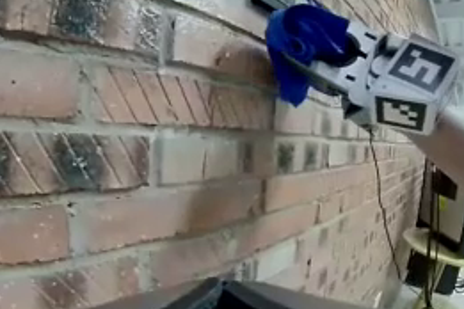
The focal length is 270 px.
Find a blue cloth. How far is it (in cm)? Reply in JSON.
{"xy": [303, 32], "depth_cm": 27.6}
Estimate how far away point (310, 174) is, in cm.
47.0
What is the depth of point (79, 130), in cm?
20.8
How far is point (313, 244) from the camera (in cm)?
52.0
